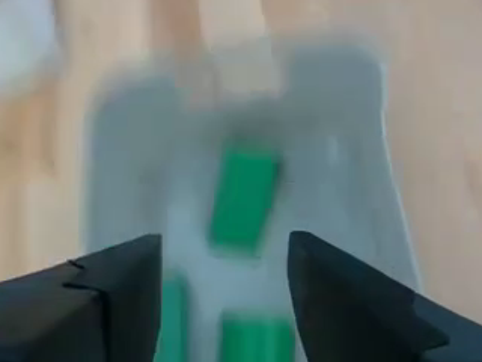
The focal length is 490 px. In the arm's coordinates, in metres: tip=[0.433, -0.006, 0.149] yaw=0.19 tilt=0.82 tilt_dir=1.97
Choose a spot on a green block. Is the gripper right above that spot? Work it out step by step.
Green block: at (250, 165)
Where the gripper would land: (266, 337)
Error right in the picture ≈ -0.001 m
Error up in the picture ≈ 0.089 m
Picture right, in the arm's axes = (cos(yaw), sin(yaw)) = (cos(0.19), sin(0.19)) = (0.982, 0.189)
Picture up, in the arm's axes = (-sin(yaw), cos(yaw)) = (-0.189, 0.982)
Move = error right × picture right + error up × picture up = -0.001 × (0.982, 0.189) + 0.089 × (-0.189, 0.982) = (-0.018, 0.087) m
New position = tip + move = (0.433, -0.006) + (-0.018, 0.087) = (0.415, 0.081) m
Length of the move = √((-0.018)² + 0.087²) = 0.089 m
Lined up (within 0.02 m)? 0.089 ≥ 0.02, so no
